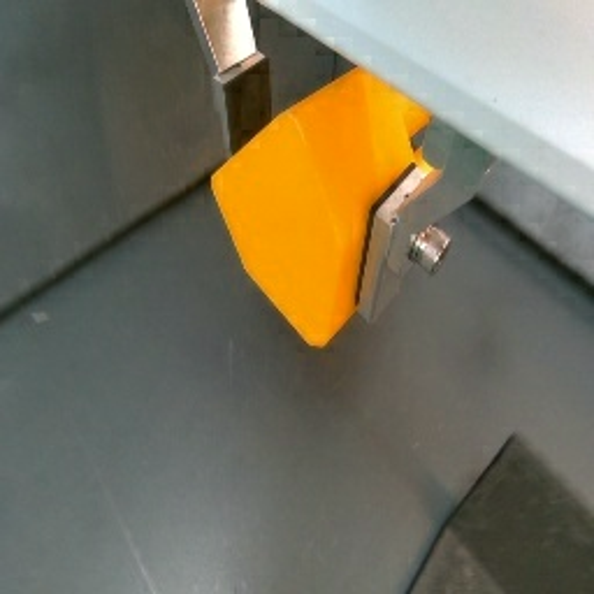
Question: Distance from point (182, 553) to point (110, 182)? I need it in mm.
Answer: Best guess: 159 mm.

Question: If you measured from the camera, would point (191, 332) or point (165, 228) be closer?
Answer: Point (191, 332) is nearer the lens.

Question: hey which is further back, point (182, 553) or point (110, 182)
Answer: Point (110, 182) is further.

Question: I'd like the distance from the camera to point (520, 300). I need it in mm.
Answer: Depth: 216 mm.

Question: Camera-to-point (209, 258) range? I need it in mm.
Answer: About 222 mm from the camera.

